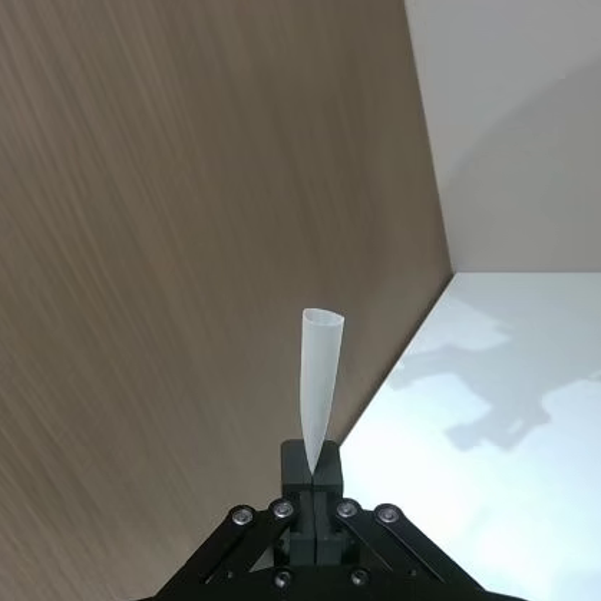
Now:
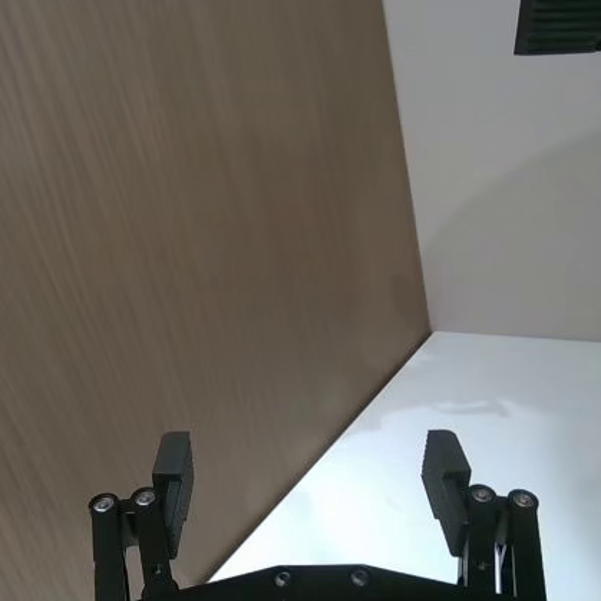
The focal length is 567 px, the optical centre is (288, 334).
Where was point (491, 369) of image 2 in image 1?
[523, 311]
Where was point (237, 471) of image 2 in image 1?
[279, 446]
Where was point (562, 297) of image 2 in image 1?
[594, 229]
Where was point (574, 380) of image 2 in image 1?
out of view
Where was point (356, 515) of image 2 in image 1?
[406, 480]
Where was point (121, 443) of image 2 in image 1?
[162, 436]
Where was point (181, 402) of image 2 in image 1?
[218, 383]
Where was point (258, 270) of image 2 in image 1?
[284, 229]
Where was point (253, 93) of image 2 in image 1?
[263, 28]
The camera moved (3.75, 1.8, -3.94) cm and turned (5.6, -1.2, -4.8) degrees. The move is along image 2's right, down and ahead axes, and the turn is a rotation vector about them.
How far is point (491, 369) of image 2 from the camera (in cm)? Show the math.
Match in image 1: (523, 311)
Lens distortion: small
Corrected for the turn = (523, 311) rotated by (-5.6, 1.2, 4.8) degrees = (536, 387)
Disparity in x = 536 − 491 = 45 px
Pixels from centre = 536 − 288 = 248 px
Depth = (focal length × move right − pixels from centre × move ahead) ÷ disparity = (567 × 3.75 − 248 × (-3.94)) ÷ 45 = (2126.25 − (-977.12)) ÷ 45 = 3103.37 ÷ 45 = 69.0 cm
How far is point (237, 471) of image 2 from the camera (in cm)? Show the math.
Match in image 1: (279, 446)
Lens distortion: small
Corrected for the turn = (279, 446) rotated by (-5.6, 1.2, 4.8) degrees = (279, 504)
Disparity in x = 279 − 237 = 42 px
Pixels from centre = 279 − 288 = -9 px
Depth = (focal length × move right − pixels from centre × move ahead) ÷ disparity = (567 × 3.75 − (-9) × (-3.94)) ÷ 42 = (2126.25 − 35.46) ÷ 42 = 2090.79 ÷ 42 = 49.8 cm
